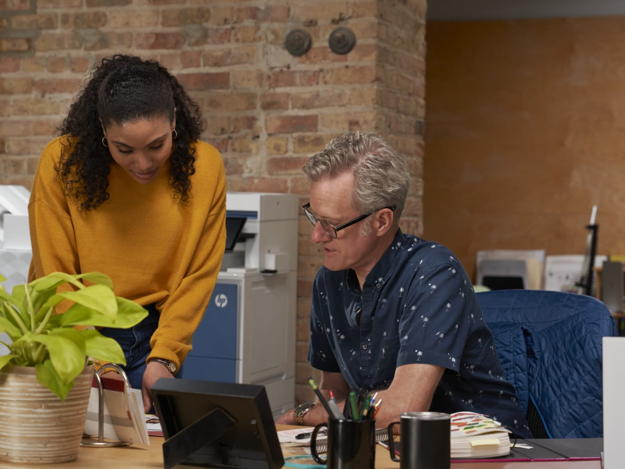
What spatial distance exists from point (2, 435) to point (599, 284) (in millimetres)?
5052

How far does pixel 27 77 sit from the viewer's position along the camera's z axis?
13.4ft

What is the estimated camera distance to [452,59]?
6.20 meters

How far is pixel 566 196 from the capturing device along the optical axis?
19.7 ft

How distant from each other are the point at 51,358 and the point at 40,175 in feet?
2.75

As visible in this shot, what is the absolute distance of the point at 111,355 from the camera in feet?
3.78

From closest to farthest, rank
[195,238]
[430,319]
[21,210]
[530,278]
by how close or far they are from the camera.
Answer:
1. [430,319]
2. [195,238]
3. [21,210]
4. [530,278]

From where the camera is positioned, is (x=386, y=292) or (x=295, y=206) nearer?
(x=386, y=292)

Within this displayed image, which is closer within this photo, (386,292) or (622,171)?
(386,292)

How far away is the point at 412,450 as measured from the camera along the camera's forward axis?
1.16 m

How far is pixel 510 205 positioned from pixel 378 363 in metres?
4.66

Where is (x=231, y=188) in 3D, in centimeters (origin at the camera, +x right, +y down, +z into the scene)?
(-36, -21, 383)

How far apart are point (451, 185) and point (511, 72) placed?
0.93 meters

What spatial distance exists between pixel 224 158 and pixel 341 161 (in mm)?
2225

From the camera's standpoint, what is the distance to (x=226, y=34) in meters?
3.80

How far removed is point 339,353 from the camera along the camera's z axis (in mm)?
1750

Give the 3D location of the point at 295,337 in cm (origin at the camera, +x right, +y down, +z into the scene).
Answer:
(-7, 45, 370)

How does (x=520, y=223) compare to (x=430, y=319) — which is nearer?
(x=430, y=319)

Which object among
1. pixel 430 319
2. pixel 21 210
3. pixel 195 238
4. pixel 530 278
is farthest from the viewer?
pixel 530 278

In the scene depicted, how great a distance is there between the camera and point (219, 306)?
3286mm

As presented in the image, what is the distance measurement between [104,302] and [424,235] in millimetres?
5297

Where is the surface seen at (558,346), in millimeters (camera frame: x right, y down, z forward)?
(521, 237, 1774)

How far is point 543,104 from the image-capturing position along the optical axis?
6.02 metres
